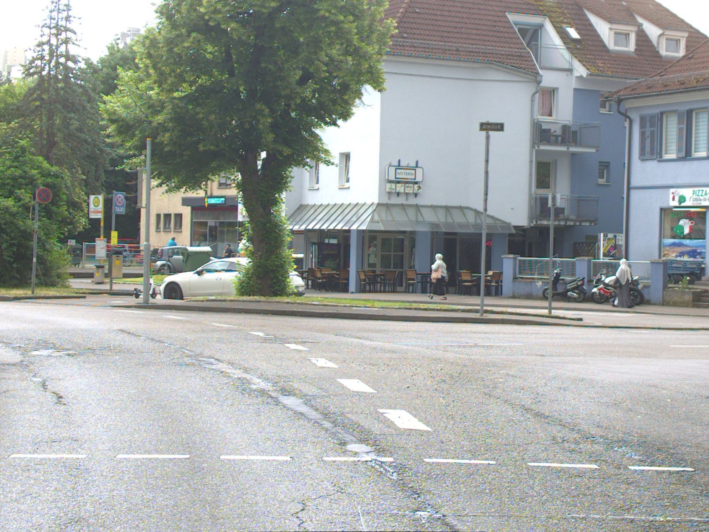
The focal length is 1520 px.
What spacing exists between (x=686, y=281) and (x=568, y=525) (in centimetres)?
4484

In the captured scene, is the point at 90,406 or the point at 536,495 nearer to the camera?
the point at 536,495

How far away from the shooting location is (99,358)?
1921 cm

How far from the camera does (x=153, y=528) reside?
7.96 m

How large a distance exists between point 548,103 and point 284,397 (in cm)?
4471

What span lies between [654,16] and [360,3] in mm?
32954

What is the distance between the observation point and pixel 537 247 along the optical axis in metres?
61.7

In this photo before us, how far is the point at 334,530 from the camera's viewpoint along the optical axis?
26.0ft

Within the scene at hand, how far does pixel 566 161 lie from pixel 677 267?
13.0 metres

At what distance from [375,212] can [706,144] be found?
12.4 metres

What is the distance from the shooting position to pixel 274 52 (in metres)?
37.4

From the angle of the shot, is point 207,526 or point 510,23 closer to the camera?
point 207,526

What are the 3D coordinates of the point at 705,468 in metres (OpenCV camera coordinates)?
(2.50, 1.43, 10.83)

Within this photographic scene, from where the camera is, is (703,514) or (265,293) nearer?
(703,514)

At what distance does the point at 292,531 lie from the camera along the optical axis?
7863 mm

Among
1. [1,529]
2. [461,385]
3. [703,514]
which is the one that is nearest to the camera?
[1,529]

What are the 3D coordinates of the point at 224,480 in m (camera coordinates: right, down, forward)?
(-0.81, 1.33, 9.52)

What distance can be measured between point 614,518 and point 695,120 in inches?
1767

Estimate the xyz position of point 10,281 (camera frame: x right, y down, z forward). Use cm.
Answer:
(-989, 44, 4369)

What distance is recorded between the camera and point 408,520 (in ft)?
27.5

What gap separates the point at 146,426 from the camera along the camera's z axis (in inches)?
484

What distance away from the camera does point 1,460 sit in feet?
33.6

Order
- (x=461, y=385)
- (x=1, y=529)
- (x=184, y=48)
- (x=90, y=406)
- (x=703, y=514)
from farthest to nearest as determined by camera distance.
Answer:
(x=184, y=48)
(x=461, y=385)
(x=90, y=406)
(x=703, y=514)
(x=1, y=529)
